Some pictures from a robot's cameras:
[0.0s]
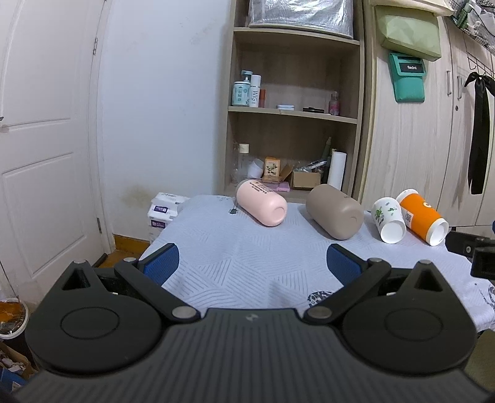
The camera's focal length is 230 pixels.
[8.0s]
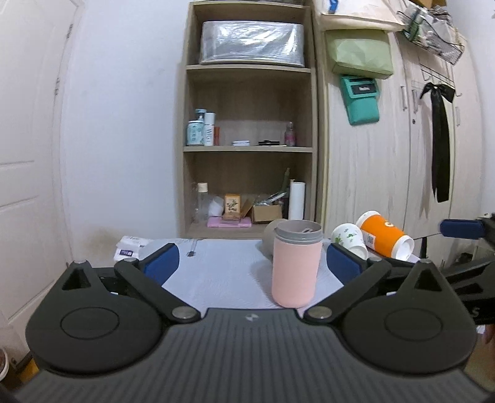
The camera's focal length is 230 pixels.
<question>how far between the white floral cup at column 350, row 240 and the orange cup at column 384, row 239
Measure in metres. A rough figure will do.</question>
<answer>0.09</answer>
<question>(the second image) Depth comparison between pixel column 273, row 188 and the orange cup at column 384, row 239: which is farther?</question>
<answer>pixel column 273, row 188</answer>
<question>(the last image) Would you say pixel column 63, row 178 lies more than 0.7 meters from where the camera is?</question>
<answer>yep</answer>
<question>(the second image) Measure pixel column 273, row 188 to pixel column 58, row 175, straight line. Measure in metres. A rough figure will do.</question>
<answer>1.23</answer>
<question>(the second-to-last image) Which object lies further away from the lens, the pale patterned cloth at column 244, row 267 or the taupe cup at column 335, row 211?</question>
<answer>taupe cup</answer>
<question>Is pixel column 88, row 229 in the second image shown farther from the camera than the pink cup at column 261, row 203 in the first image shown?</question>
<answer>yep</answer>
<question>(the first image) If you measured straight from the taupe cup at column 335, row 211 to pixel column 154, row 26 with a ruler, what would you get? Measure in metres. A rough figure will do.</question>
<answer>1.32</answer>
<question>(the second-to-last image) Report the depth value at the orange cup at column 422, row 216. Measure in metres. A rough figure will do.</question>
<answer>0.38</answer>
